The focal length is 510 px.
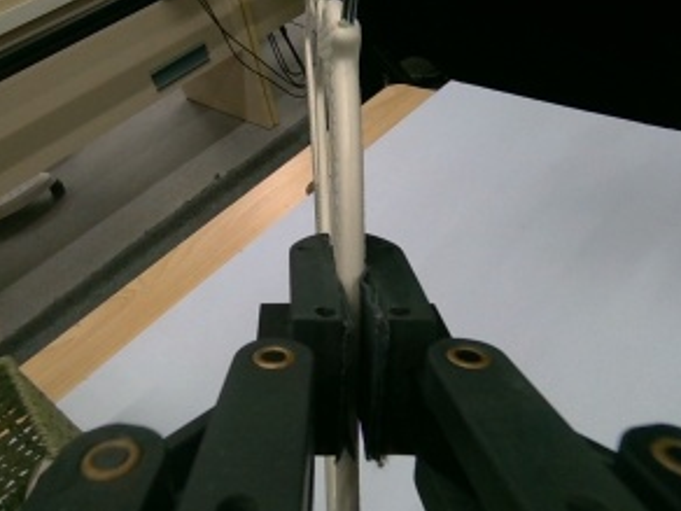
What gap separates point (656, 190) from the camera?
51.0 centimetres

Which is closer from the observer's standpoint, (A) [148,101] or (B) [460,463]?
(B) [460,463]

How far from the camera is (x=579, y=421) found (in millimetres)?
370

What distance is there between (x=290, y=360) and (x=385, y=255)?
0.127ft

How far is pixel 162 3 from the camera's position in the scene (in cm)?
135.4

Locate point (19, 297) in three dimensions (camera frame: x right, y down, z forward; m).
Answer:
(-0.961, 0.126, 1.424)

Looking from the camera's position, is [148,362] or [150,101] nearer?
[148,362]

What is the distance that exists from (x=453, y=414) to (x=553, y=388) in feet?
1.183

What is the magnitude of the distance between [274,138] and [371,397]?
69.85 inches

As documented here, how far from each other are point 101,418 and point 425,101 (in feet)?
1.773

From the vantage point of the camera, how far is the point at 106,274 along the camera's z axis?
1435mm

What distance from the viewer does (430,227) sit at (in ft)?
1.714

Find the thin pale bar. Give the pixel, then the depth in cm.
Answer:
(348, 143), 8.9 cm

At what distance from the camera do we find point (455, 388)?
69 mm

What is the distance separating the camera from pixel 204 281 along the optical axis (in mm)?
516

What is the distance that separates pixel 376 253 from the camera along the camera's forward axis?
105 millimetres

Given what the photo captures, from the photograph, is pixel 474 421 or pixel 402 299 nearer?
pixel 474 421

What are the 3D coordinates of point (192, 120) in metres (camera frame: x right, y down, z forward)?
(-0.600, -0.546, 1.982)
